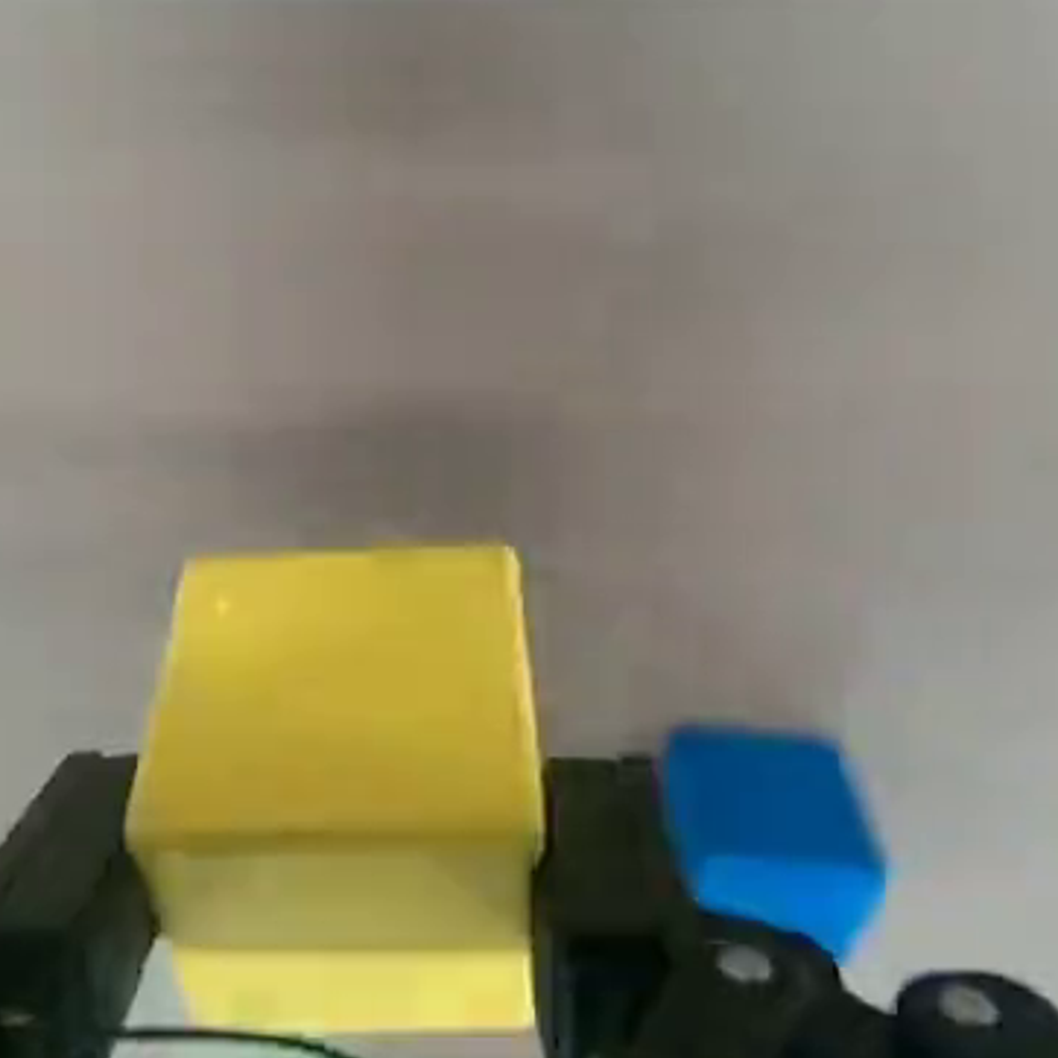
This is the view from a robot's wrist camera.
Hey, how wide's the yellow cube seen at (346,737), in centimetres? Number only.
4.5
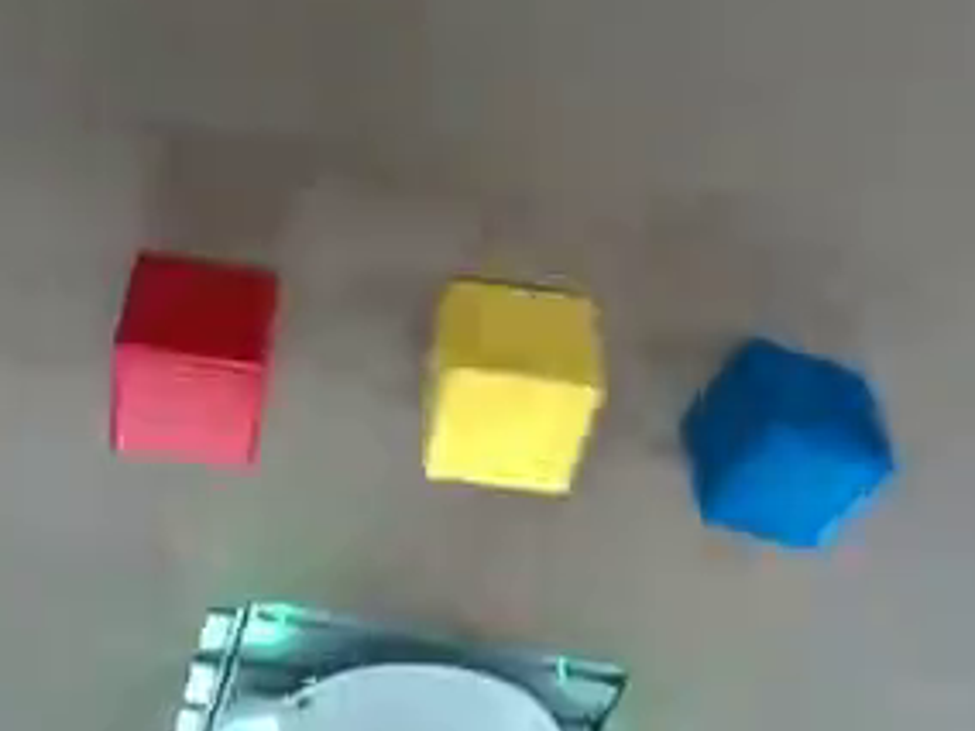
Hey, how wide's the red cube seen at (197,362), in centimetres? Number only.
4.9
